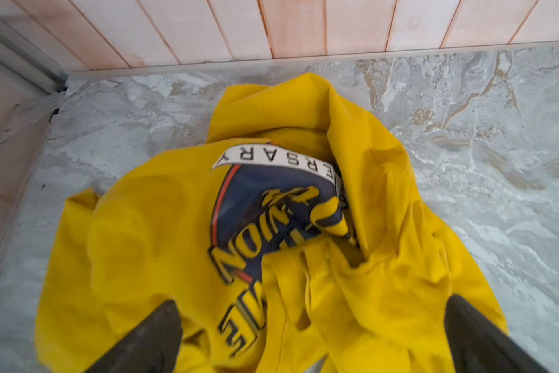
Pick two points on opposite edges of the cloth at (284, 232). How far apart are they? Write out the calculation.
Physical size ≈ 32.2 cm
Opposite edges: (57, 233), (453, 232)
Size in pixels = √((453 − 57)² + (233 − 232)²) = 396 px
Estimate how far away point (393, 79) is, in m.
0.28
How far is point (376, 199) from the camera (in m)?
0.19
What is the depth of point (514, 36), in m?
0.30
